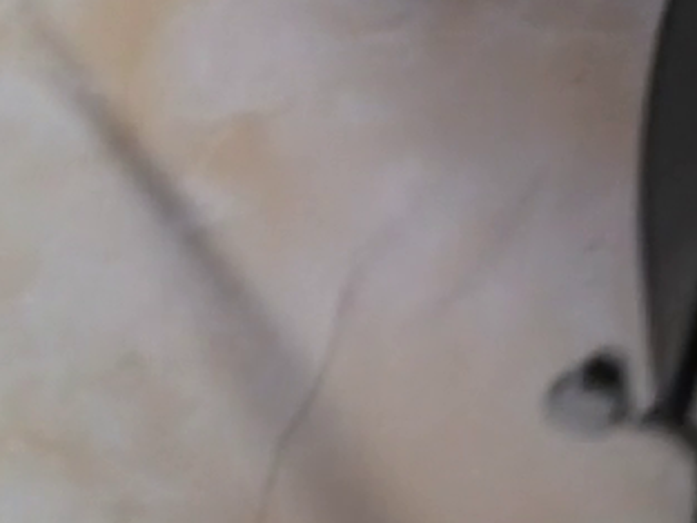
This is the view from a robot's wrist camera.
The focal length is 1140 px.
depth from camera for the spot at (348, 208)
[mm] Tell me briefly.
175 mm or so.
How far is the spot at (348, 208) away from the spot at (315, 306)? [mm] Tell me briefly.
About 16 mm.
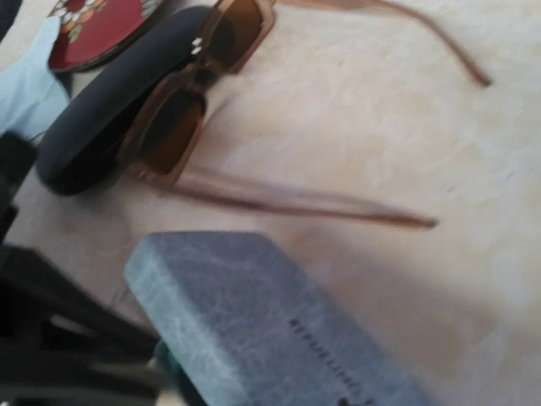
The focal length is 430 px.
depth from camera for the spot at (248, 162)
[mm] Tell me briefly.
235 mm or so.
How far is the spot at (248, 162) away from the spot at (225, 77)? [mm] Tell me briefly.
About 70 mm.
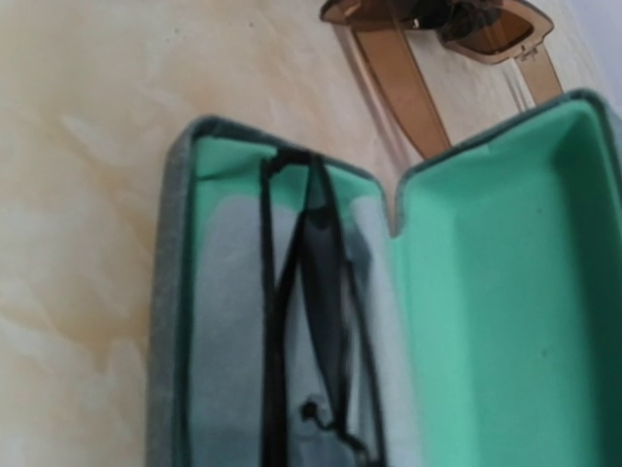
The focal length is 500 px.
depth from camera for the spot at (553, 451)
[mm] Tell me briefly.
105 mm or so.
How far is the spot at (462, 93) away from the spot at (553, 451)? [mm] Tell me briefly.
About 183 mm.
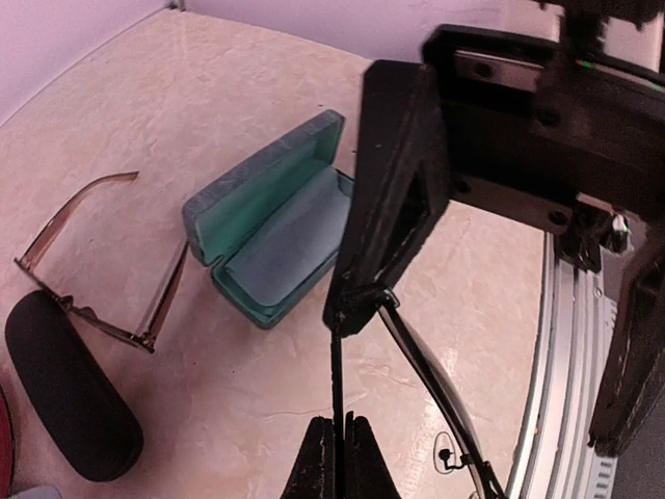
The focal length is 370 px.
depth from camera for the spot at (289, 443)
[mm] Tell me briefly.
234 mm or so.
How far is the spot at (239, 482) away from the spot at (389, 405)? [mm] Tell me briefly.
About 124 mm.
